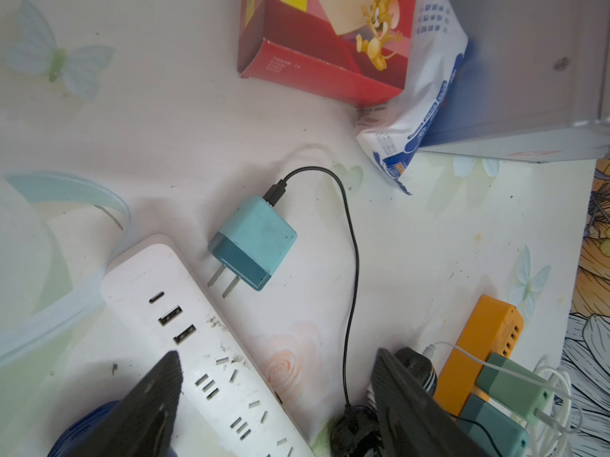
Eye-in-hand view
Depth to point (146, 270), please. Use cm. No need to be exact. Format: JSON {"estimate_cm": 13}
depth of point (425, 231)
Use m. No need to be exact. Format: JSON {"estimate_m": 0.28}
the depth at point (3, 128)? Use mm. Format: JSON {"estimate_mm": 110}
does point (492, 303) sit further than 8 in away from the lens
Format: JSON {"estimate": true}
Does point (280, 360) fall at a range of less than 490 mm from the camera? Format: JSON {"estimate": true}
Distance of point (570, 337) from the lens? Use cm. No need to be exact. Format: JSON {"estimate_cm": 53}
